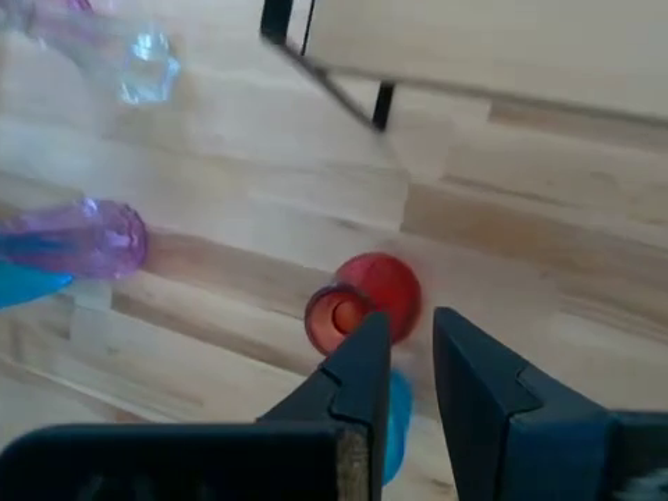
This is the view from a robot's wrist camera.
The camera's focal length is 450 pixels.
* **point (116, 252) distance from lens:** 0.399 m
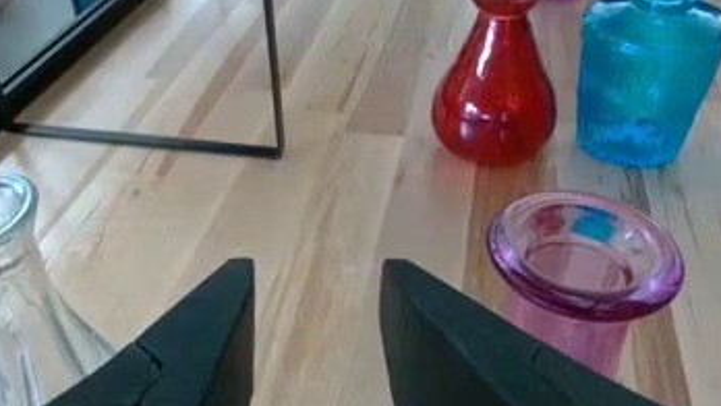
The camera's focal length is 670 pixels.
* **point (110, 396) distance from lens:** 0.061 m
